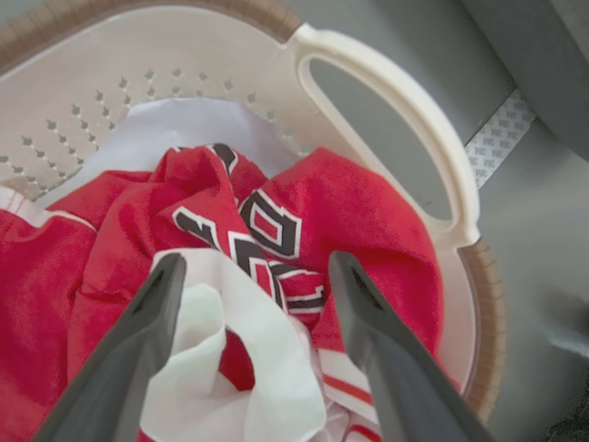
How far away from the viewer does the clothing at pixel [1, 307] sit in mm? 146 millimeters.
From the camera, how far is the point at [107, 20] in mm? 128 millimeters.
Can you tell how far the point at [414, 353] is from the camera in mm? 73 millimeters.
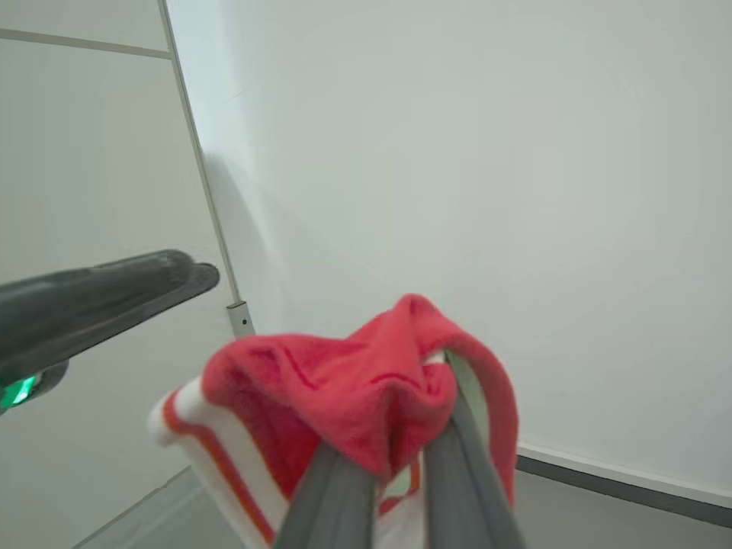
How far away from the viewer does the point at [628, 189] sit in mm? 488 millimeters.
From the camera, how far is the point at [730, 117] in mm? 399 millimeters.
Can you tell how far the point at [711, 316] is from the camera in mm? 459 millimeters.
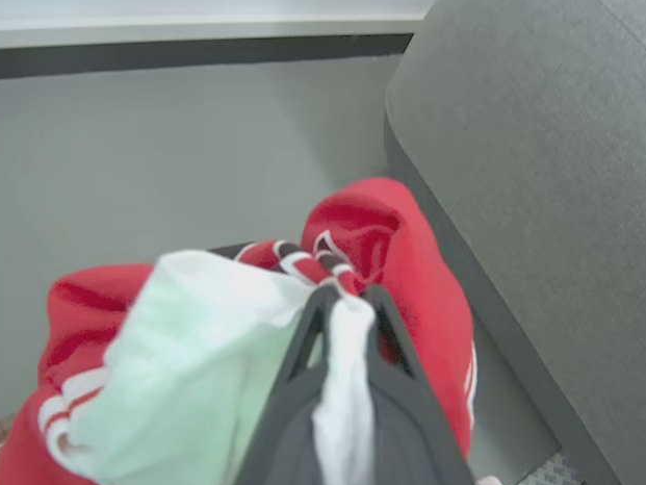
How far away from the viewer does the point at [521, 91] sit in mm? 409 millimeters.
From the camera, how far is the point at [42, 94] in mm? 569 millimeters.
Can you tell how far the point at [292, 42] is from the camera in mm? 709 millimeters.
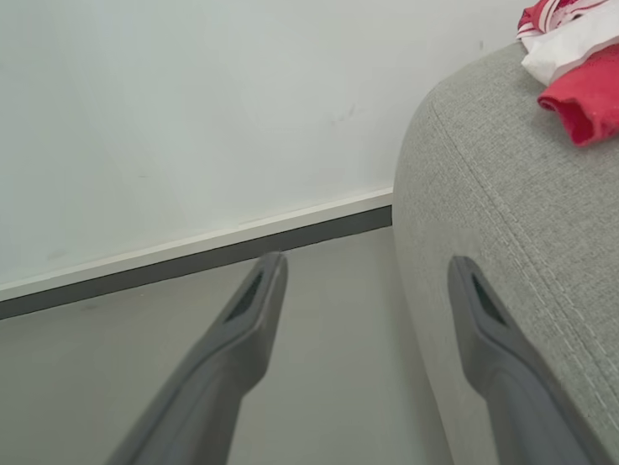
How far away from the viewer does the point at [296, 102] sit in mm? 541 millimeters.
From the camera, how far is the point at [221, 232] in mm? 665 millimeters.
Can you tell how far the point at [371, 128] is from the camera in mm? 564 millimeters.
